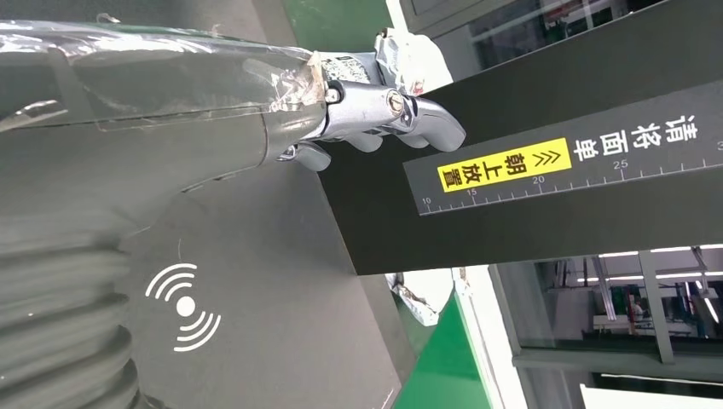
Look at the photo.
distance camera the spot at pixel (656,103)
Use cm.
21.2 centimetres
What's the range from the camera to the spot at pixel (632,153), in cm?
22.6 centimetres
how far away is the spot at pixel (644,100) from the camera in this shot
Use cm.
21.4 centimetres
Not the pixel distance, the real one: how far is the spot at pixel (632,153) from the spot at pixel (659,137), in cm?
1.6 centimetres
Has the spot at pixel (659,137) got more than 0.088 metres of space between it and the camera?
yes
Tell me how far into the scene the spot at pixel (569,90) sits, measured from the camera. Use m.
0.231 metres
